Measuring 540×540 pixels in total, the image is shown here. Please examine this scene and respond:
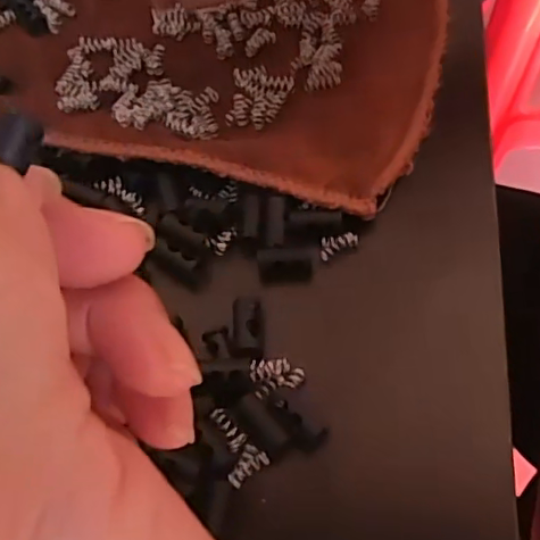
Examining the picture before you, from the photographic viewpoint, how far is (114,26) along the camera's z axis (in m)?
0.284

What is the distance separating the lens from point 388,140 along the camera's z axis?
0.774 feet

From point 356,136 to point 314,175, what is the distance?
26mm

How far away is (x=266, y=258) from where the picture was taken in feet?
0.703

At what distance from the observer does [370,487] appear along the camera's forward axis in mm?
377

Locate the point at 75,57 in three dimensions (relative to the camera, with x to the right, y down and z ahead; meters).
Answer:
(-0.081, -0.089, 0.271)

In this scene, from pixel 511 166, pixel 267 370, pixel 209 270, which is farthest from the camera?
pixel 511 166

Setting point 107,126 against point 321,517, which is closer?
point 107,126

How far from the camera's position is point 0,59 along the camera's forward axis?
28.0cm

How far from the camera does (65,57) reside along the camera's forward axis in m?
0.273

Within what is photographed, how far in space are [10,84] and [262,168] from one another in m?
0.121

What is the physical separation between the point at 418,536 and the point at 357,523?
0.113 ft

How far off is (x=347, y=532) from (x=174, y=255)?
22.7 cm

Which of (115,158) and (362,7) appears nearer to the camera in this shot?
(115,158)

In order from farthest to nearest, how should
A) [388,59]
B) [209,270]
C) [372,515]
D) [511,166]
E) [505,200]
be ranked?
[511,166] → [505,200] → [372,515] → [388,59] → [209,270]

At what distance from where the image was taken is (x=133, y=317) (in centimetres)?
13.0

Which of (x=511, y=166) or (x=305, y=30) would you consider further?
(x=511, y=166)

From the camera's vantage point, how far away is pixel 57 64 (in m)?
0.271

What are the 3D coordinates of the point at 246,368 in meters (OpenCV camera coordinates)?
(-0.007, 0.029, 0.191)

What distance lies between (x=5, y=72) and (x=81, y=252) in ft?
0.617

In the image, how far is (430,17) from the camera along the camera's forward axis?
10.74 inches

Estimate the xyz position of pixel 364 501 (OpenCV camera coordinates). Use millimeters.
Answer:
(54, 134, 374)
